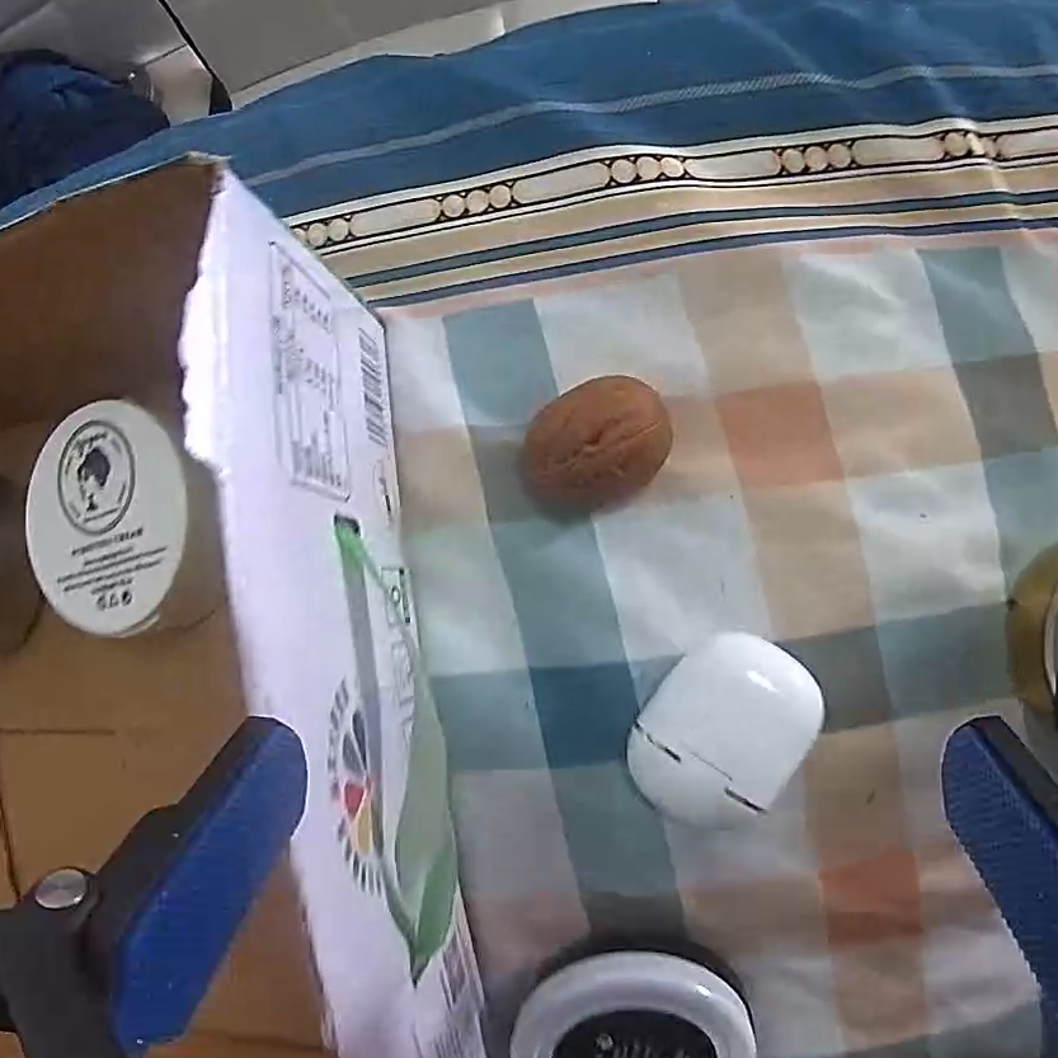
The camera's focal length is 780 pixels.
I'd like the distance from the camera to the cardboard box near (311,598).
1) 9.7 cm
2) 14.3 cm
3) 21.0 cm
2) 14.3 cm
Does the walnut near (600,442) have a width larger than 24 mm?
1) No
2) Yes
2) Yes
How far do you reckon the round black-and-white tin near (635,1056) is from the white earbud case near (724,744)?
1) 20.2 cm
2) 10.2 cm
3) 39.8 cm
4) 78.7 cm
2) 10.2 cm
